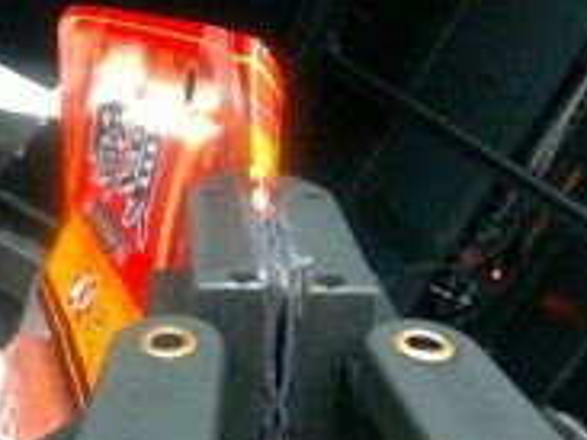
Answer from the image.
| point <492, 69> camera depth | 1.695 m |
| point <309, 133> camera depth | 1.764 m |
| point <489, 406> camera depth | 0.068 m |
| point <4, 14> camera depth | 1.242 m |
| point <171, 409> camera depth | 0.062 m |
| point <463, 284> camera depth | 2.096 m |
